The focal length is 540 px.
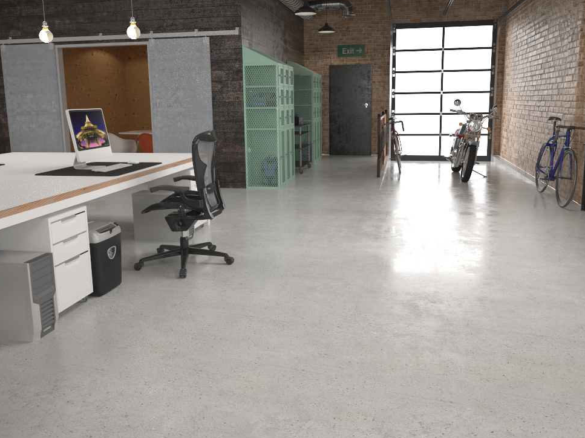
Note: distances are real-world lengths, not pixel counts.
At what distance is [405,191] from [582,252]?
10.7ft

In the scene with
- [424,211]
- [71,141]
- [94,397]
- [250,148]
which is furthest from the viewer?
[71,141]

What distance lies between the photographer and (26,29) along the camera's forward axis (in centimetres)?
824

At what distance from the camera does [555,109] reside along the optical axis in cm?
754

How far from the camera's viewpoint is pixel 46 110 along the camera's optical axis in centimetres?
844

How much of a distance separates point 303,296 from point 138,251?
1.87 metres

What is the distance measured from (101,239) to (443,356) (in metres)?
2.30

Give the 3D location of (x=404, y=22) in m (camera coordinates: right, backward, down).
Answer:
(2.51, -11.79, -4.40)

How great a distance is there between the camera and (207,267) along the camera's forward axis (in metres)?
4.29

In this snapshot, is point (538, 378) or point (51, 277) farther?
point (51, 277)

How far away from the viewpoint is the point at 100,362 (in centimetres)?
278

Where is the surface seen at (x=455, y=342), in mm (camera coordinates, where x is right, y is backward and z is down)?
(882, -2929, 668)

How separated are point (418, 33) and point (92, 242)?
33.4 feet

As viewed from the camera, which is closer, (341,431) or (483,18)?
(341,431)

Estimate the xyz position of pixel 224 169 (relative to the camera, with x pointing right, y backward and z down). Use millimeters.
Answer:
(-1026, -8089, -752)

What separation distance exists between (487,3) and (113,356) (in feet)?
37.2

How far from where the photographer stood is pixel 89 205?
273 inches

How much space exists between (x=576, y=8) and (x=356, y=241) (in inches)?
170

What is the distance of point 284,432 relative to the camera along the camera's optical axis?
2182 mm

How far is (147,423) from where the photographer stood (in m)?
2.25

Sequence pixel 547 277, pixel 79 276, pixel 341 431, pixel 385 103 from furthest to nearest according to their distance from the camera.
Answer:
pixel 385 103 > pixel 547 277 > pixel 79 276 > pixel 341 431

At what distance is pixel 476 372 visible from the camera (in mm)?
2617

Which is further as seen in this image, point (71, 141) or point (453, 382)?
point (71, 141)
